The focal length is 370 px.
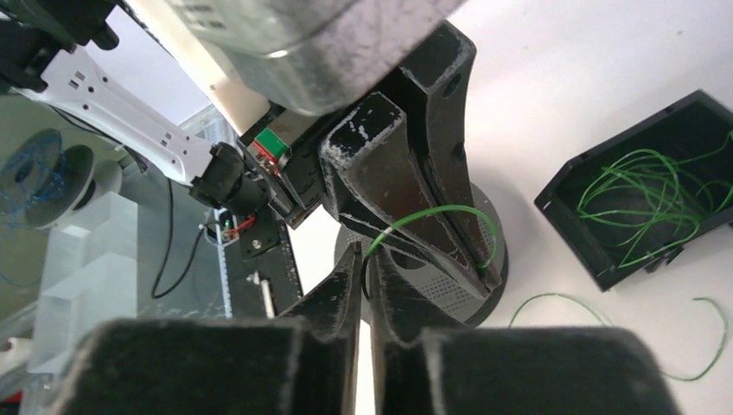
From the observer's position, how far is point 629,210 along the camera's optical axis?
401 millimetres

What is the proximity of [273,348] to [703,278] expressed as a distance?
472 millimetres

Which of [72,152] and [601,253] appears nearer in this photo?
[601,253]

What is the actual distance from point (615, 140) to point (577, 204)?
0.249 feet

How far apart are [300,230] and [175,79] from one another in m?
0.45

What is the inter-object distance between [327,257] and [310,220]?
0.232 feet

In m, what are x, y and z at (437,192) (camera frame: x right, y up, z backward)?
(0.024, 0.005, -0.129)

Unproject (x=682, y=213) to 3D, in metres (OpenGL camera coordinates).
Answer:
(0.321, -0.006, -0.378)

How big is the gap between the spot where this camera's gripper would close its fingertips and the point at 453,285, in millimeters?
261

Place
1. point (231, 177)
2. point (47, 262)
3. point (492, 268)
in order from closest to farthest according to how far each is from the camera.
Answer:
point (492, 268), point (231, 177), point (47, 262)

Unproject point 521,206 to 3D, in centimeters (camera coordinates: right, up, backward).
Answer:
(18.8, 0.2, -46.0)

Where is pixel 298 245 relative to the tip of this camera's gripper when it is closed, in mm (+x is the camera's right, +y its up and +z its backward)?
(-106, -40, -417)

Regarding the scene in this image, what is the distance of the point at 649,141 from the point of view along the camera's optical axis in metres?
0.38

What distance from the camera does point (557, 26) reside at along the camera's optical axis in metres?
0.55

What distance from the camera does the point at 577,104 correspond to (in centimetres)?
48.7

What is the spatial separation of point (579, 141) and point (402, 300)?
0.47m

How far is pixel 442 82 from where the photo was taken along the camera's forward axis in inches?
3.67

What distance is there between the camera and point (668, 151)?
1.306 feet

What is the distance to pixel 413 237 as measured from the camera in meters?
0.14

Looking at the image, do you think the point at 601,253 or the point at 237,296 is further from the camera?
the point at 237,296

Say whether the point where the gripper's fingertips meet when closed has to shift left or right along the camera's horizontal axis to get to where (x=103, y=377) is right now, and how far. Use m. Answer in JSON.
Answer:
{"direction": "left", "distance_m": 0.020}

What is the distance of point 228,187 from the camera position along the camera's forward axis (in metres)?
0.53

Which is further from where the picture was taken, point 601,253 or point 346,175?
point 601,253

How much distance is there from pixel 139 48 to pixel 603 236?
2.630 feet

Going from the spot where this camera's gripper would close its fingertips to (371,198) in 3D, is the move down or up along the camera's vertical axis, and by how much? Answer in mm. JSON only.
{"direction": "up", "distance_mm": 20}

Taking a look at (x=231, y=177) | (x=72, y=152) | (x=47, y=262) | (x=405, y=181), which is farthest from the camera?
(x=72, y=152)

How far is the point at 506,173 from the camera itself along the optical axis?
0.48m
